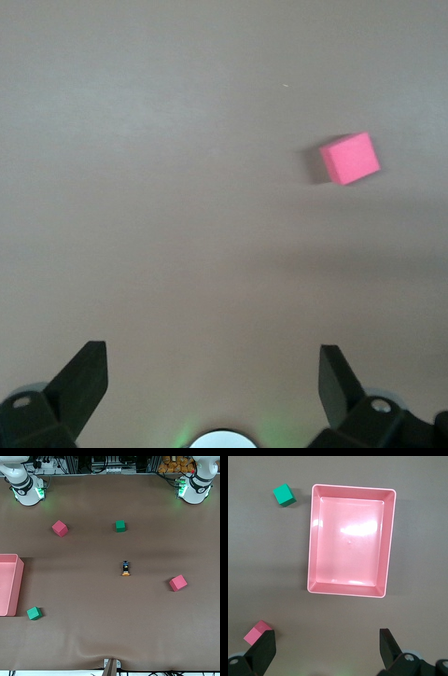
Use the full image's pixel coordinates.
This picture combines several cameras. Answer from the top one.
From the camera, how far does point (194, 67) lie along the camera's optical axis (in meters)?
0.563

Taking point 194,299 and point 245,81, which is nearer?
point 245,81

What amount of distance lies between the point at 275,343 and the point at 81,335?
0.355 meters

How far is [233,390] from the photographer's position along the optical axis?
67.4 cm

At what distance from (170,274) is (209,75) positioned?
33.3 cm

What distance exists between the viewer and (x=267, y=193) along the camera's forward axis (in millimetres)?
597

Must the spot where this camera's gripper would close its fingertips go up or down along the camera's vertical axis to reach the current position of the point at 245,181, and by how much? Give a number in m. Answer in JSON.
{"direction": "up", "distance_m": 0.134}

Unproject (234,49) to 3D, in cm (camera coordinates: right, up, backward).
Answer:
(1.7, 26.7, -55.5)

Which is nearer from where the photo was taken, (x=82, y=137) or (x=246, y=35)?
(x=246, y=35)

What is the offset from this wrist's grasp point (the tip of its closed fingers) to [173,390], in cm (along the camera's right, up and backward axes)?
(-8.9, -24.8, -51.5)

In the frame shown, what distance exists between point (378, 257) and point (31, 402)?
0.598 metres

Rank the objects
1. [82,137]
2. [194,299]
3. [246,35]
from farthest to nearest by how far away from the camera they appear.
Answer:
[194,299], [82,137], [246,35]

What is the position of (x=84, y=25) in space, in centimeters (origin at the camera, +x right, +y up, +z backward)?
(-21.3, 30.3, -55.8)

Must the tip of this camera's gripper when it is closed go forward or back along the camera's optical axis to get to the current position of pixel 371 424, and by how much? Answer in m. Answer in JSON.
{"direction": "back", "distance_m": 0.069}

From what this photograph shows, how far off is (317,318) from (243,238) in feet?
0.646

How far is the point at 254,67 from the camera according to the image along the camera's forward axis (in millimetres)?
559

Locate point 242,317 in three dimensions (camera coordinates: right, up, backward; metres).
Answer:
(0.034, -0.166, -0.643)

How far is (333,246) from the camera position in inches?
24.03

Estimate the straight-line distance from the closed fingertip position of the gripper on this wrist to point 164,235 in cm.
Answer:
46.8

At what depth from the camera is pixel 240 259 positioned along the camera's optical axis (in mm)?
622

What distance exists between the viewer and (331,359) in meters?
0.134

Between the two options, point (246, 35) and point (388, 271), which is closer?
point (246, 35)

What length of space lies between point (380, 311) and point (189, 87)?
501 millimetres

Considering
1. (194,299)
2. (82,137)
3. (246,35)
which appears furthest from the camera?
(194,299)

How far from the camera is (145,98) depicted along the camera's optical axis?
0.576 m

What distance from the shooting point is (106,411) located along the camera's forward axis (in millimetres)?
695

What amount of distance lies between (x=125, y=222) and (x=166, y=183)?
0.098 m
